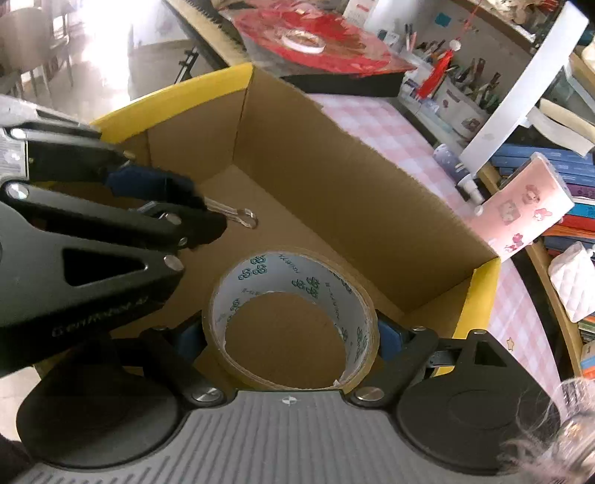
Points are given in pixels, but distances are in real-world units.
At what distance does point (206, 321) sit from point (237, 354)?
0.10 metres

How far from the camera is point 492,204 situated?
286mm

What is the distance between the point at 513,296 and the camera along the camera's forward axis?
30.9 cm

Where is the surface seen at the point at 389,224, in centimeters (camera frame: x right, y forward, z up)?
(7.4, 19.3, 1.7)

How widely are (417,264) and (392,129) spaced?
319 mm

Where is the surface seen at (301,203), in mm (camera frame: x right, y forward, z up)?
(12, 245, 40)

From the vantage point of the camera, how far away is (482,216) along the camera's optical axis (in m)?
0.30

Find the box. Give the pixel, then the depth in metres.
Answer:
(372, 178), 0.182 metres

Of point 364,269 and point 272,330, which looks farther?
point 364,269

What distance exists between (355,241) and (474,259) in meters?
0.10

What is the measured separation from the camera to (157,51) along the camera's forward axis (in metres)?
1.71

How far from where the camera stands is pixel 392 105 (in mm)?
478

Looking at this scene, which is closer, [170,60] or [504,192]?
[504,192]

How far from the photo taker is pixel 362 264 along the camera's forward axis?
24.0cm

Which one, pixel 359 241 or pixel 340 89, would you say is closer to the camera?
pixel 359 241

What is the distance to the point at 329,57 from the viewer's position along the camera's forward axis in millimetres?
385

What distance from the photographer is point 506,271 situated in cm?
33.0

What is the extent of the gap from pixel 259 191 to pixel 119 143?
14.9cm
